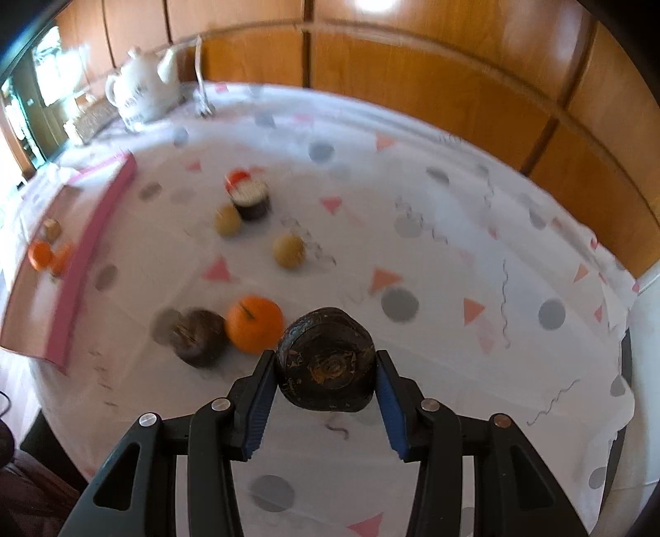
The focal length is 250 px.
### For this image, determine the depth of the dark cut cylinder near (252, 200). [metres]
0.216 m

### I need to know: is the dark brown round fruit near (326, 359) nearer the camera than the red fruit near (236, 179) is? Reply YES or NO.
YES

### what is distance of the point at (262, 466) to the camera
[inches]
5.4 in

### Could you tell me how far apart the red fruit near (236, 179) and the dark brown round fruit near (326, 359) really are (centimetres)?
21.2 cm

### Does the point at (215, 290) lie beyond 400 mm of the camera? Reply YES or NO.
NO

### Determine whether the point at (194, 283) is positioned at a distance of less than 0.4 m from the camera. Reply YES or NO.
YES

